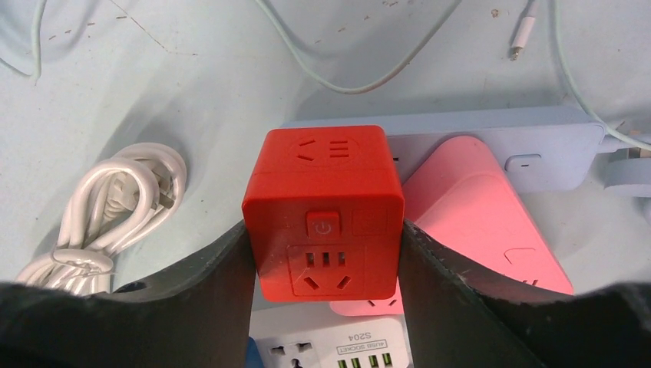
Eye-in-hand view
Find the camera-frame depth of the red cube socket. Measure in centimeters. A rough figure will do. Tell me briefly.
About 11 cm.
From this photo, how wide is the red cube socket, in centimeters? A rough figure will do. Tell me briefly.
Close to 6 cm.
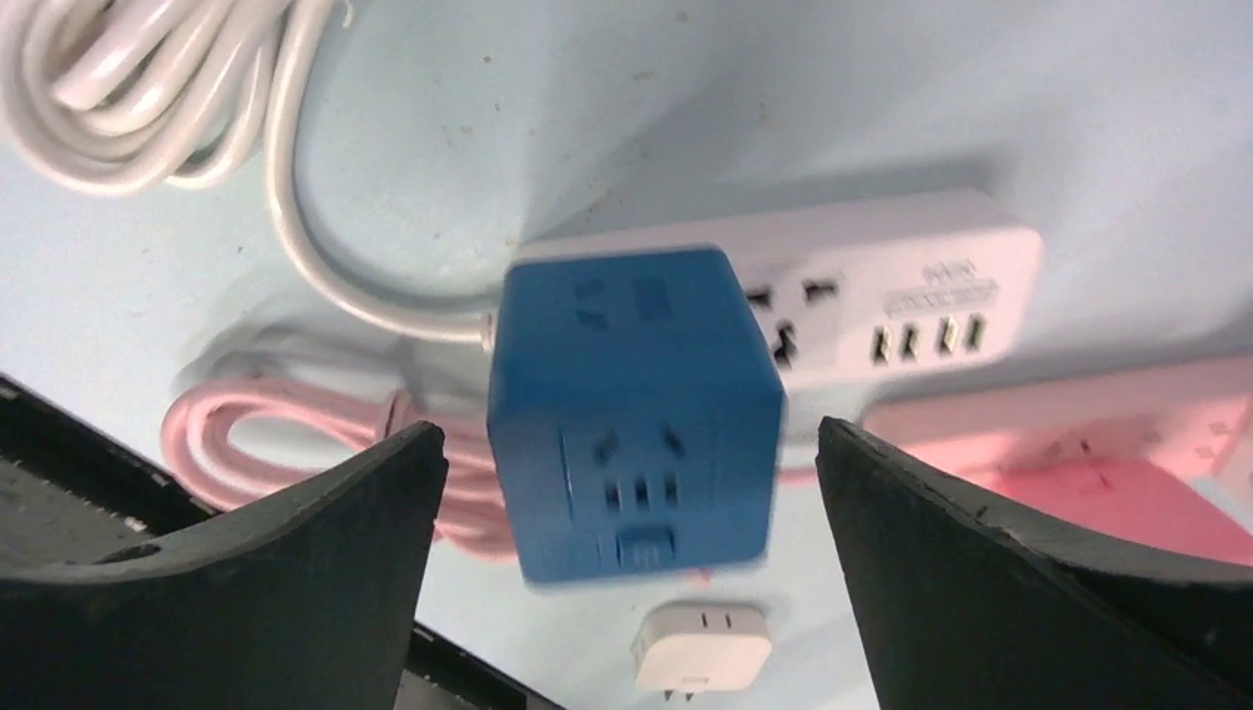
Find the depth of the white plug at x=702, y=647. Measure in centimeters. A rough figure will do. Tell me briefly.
About 32 cm.
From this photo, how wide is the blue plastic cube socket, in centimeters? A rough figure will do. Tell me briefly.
Close to 6 cm.
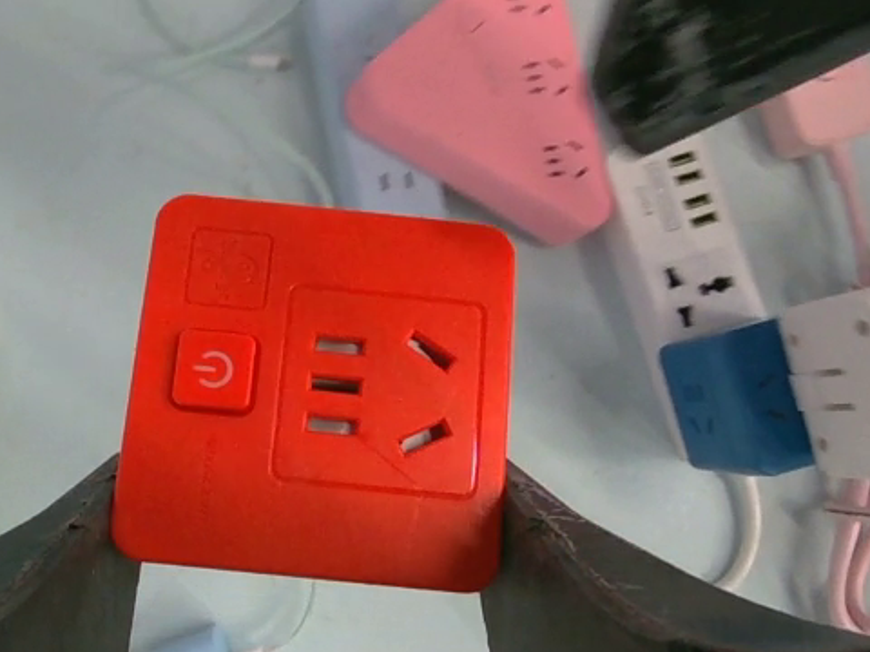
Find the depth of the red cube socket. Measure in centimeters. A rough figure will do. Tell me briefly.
About 12 cm.
